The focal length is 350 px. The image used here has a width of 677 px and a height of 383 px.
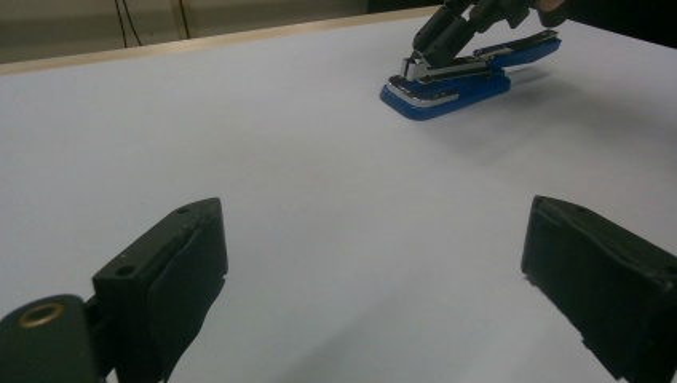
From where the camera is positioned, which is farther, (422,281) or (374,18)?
(374,18)

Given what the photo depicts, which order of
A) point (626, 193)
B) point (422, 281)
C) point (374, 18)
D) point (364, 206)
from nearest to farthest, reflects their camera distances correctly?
1. point (422, 281)
2. point (364, 206)
3. point (626, 193)
4. point (374, 18)

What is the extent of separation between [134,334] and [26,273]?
155 millimetres

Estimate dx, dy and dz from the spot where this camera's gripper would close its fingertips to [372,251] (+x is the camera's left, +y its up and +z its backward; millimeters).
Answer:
(-9, -25, -74)

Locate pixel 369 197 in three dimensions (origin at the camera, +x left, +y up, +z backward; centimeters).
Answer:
(-1.9, -0.3, -21.9)

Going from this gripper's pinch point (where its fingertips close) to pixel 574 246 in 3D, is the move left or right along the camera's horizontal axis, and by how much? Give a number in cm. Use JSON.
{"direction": "right", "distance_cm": 4.3}

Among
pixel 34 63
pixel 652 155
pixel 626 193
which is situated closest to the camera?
pixel 626 193

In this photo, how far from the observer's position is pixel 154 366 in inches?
2.53

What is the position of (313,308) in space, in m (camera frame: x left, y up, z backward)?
(0.012, -0.054, -0.161)

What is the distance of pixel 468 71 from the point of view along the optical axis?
31.7cm

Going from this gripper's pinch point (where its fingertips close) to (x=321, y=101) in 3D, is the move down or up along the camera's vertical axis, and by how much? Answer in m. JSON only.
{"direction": "up", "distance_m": 0.088}

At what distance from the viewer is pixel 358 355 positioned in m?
0.146

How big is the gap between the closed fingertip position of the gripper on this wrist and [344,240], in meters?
0.081

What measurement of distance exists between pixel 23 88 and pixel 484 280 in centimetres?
38.6

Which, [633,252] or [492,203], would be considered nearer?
[633,252]

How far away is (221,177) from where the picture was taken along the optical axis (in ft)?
0.736

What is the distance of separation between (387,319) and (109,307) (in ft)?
0.403

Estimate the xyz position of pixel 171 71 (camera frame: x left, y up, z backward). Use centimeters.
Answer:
(16.3, 11.8, -33.6)

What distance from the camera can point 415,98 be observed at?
288mm

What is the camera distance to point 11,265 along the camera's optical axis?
0.168 meters

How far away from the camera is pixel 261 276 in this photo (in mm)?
171

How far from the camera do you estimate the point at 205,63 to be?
352 mm

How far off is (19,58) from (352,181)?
4.495ft

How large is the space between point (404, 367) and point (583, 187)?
0.188 m

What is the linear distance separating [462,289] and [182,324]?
140mm

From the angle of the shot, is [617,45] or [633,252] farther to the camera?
[617,45]

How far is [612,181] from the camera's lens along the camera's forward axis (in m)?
0.246
